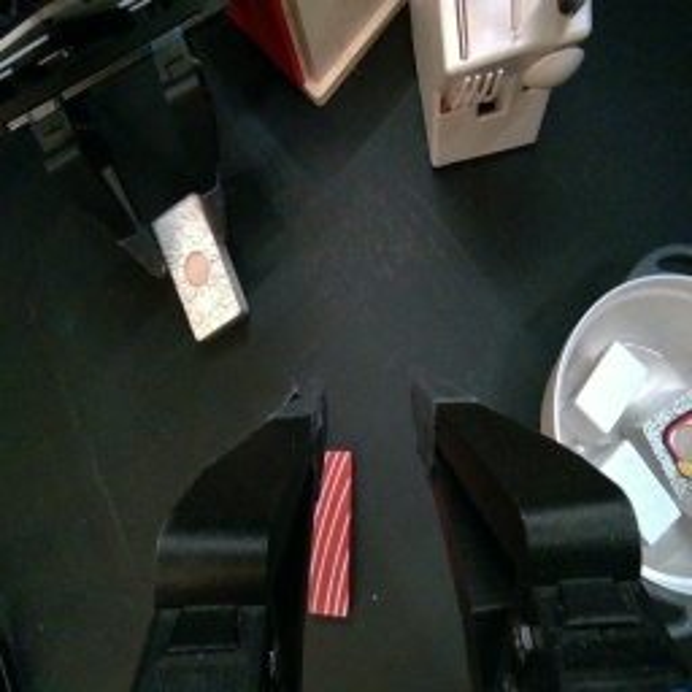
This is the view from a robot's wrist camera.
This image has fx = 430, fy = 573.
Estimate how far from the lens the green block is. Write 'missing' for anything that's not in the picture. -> missing
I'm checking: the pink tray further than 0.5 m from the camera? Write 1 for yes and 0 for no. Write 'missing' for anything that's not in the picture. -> missing
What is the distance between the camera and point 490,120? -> Measured from the camera, point 490,120 is 0.287 m away.
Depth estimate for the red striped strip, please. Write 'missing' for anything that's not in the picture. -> The distance between the lens and the red striped strip is 0.264 m.
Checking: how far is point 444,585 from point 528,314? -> The actual distance between point 444,585 and point 528,314 is close to 0.145 m.
